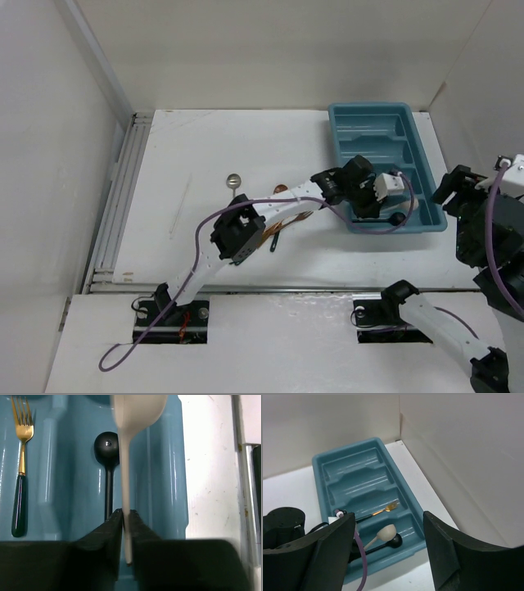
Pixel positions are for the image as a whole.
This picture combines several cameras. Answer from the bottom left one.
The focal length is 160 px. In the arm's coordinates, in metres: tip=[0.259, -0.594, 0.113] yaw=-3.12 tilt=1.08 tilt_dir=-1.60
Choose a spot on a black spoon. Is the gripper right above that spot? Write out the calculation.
Black spoon: at (107, 445)
Where the gripper would land: (125, 512)
Gap right in the image ≈ -0.022 m
Gap up in the image ≈ 0.092 m
Image right, in the arm's axes = (cos(yaw), sin(yaw)) = (cos(-3.12), sin(-3.12)) = (-1.000, -0.022)
Image up, in the arm's axes = (-sin(yaw), cos(yaw)) = (0.022, -1.000)
Move = gap right · image right + gap up · image up = -0.022 · (-1.000, -0.022) + 0.092 · (0.022, -1.000) = (0.024, -0.092) m
Target = tip + move = (0.259, -0.594) + (0.024, -0.092) = (0.283, -0.686) m
Distance to move = √(0.024² + (-0.092)²) = 0.095 m
Lined up (within 0.02 m)? 0.095 ≥ 0.02, so no
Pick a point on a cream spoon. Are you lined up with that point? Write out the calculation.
Cream spoon: at (124, 473)
Where the gripper would land: (125, 512)
Gap right in the image ≈ -0.002 m
Gap up in the image ≈ 0.025 m
Image right, in the arm's axes = (cos(yaw), sin(yaw)) = (cos(-3.12), sin(-3.12)) = (-1.000, -0.022)
Image up, in the arm's axes = (-sin(yaw), cos(yaw)) = (0.022, -1.000)
Move = gap right · image right + gap up · image up = -0.002 · (-1.000, -0.022) + 0.025 · (0.022, -1.000) = (0.003, -0.025) m
Target = tip + move = (0.259, -0.594) + (0.003, -0.025) = (0.262, -0.619) m
Distance to move = √(0.003² + (-0.025)²) = 0.025 m
Lined up (within 0.02 m)? 0.025 ≥ 0.02, so no
